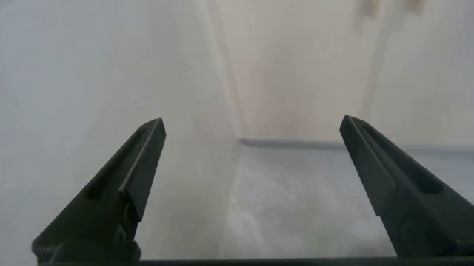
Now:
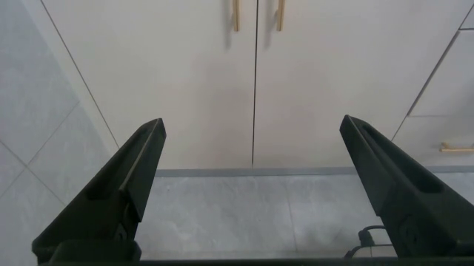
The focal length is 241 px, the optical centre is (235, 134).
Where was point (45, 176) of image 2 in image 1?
[206, 137]
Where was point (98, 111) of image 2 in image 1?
[236, 90]
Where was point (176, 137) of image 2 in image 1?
[294, 113]
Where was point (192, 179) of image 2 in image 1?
[295, 152]
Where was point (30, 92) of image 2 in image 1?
[202, 76]
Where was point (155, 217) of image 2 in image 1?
[266, 180]
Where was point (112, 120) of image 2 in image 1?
[245, 98]
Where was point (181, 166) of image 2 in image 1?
[291, 139]
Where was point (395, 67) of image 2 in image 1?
out of view
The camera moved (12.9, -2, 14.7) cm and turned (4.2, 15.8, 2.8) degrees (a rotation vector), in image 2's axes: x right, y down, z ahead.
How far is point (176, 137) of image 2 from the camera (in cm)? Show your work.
Same point in image 1: (294, 113)
Lens distortion: small
Without the rotation = (294, 113) rotated by (-4.2, -15.8, -2.8) degrees = (226, 130)
Shift in x = 226 - 176 = 50 px
Pixels from centre = 226 - 235 = -9 px
Depth = (focal length × move right - pixels from centre × move ahead) / shift = (241 × 12.9 - (-9) × 14.7) / 50 = (3108.9 - (-132.3)) / 50 = 3241.2 / 50 = 64.8 cm
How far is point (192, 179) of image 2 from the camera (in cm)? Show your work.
Same point in image 1: (295, 152)
Lens distortion: small
Without the rotation = (295, 152) rotated by (-4.2, -15.8, -2.8) degrees = (229, 168)
Shift in x = 229 - 192 = 37 px
Pixels from centre = 229 - 235 = -6 px
Depth = (focal length × move right - pixels from centre × move ahead) / shift = (241 × 12.9 - (-6) × 14.7) / 37 = (3108.9 - (-88.2)) / 37 = 3197.1 / 37 = 86.4 cm
